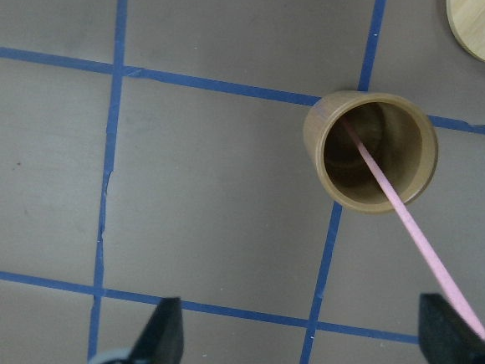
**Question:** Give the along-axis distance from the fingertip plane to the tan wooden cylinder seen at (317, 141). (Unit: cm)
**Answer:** 10.9 cm

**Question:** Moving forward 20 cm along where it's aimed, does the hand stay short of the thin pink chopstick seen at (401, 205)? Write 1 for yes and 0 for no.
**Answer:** 0

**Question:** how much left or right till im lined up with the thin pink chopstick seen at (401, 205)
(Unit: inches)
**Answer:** right 3.0 in

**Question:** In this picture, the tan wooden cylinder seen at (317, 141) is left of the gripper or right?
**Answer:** right

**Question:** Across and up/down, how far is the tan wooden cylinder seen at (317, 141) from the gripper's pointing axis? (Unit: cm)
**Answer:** right 2.0 cm, then up 6.0 cm

